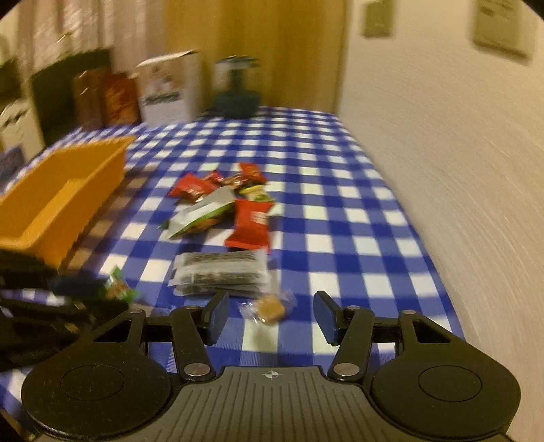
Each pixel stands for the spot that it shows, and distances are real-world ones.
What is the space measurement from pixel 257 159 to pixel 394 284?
12.01 inches

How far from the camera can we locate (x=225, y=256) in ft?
0.753

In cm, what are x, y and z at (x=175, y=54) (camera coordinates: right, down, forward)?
(-24.0, -45.7, 49.2)

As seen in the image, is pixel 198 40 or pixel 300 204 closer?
pixel 300 204

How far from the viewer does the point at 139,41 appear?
3.575 feet

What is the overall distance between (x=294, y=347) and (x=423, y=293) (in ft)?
0.485

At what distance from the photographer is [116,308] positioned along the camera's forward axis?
0.161m

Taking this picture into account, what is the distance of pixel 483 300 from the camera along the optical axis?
6.44 inches

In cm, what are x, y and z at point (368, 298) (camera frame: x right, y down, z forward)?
(9.2, 5.9, 22.3)

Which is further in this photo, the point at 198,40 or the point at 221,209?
the point at 198,40

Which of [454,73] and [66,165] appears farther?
[66,165]

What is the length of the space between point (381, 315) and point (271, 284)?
0.106 metres

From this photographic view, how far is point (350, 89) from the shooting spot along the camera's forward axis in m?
0.544

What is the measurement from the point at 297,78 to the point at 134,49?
1308mm

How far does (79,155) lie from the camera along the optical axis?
0.355 metres

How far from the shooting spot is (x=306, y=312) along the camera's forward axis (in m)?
0.211

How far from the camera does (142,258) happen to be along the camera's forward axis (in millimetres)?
247
